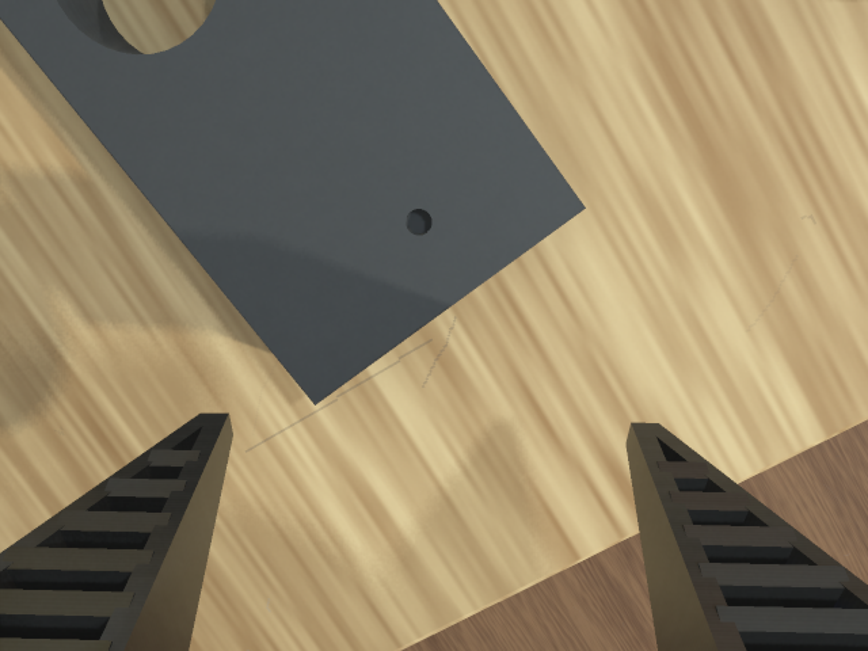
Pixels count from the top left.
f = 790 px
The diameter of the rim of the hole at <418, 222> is 0.2 in.
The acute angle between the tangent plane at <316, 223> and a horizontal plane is 0°.
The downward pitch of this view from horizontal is 76°.
